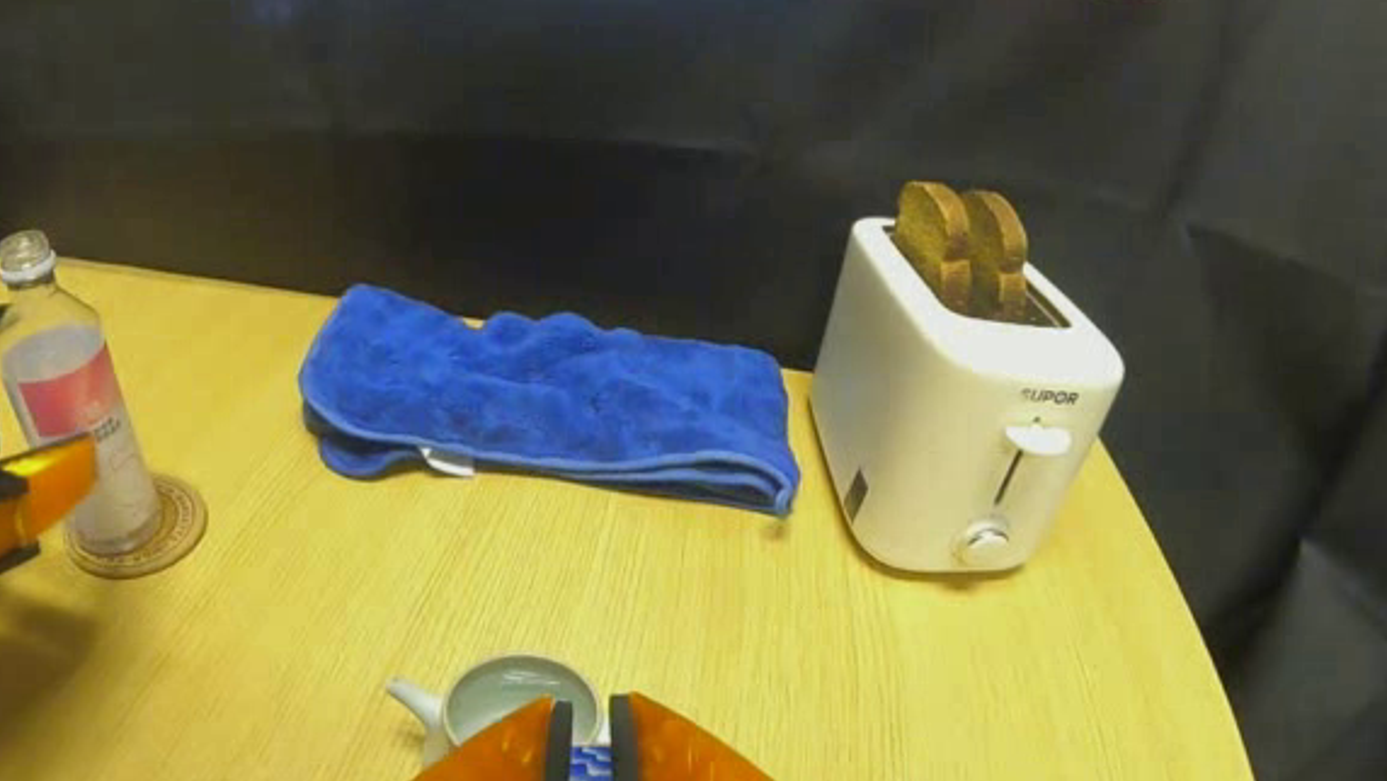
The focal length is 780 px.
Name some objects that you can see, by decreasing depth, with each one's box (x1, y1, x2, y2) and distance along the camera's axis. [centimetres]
1. blue towel: [301, 286, 798, 517], 50.2 cm
2. round brown coaster: [65, 475, 209, 577], 41.3 cm
3. white toaster: [812, 218, 1123, 572], 36.2 cm

